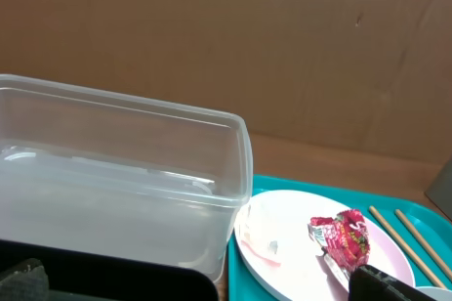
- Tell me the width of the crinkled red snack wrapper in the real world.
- 5.9 cm.
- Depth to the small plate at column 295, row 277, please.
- 31.3 cm.
